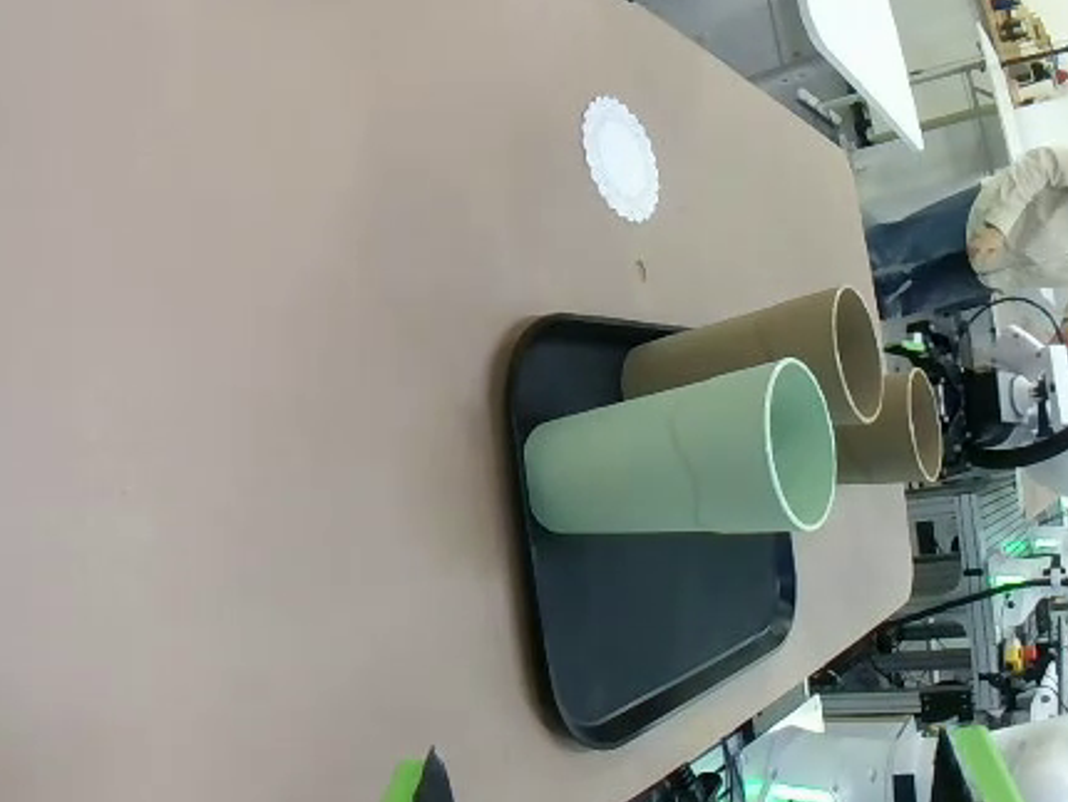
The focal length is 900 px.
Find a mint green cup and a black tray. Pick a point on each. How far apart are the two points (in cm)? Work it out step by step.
Mint green cup: at (726, 453), depth ≈ 42.0 cm
Black tray: at (649, 619), depth ≈ 59.0 cm
Gap across the image ≈ 12.2 cm
Depth gap = 59.0 - 42.0 = 17.0 cm
Distance = √(gap across the image² + depth gap²) = √(12.2² + 17.0²) = 20.9 cm
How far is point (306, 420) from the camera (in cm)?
38.2
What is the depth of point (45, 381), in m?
0.28
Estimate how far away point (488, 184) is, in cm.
51.0
